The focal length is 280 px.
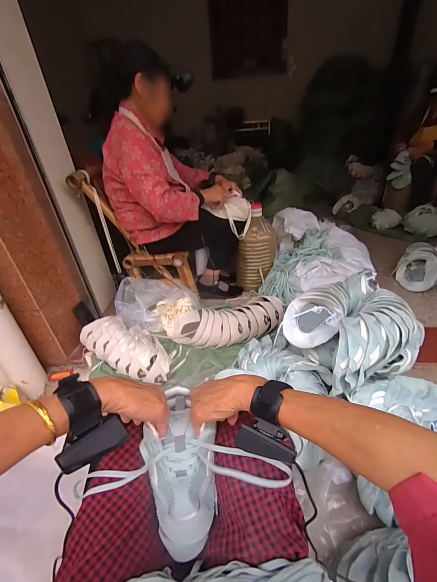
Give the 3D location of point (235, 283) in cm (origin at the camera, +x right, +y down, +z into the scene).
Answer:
(9.7, -2.9, 156.3)

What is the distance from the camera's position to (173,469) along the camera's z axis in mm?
382

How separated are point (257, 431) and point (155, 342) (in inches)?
31.45

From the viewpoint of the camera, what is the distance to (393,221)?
198.7cm

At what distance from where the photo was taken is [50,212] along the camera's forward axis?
1.10m

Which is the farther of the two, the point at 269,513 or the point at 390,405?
the point at 390,405

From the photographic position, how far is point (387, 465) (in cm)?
20.9

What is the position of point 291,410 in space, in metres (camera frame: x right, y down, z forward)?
(0.078, 0.130, 0.284)

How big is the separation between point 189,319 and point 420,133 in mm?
2296

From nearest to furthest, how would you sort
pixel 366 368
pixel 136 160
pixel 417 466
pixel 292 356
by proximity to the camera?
pixel 417 466
pixel 366 368
pixel 292 356
pixel 136 160

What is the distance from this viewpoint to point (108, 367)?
1.04m

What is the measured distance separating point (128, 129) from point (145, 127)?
12.7 centimetres

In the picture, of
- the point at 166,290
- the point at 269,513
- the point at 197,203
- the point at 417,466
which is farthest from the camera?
the point at 166,290

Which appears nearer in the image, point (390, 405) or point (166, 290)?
point (390, 405)

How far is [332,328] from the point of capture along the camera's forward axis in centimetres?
83.1

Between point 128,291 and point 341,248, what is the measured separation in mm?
1017

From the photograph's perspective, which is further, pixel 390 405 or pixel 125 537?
pixel 390 405

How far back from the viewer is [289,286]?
1284mm

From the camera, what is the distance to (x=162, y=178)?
1069 millimetres

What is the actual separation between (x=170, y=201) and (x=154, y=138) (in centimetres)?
27.8

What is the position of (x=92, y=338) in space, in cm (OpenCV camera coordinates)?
(-46.6, 18.5, 104.8)

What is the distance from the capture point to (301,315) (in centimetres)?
86.0

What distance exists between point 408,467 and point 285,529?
23.1cm
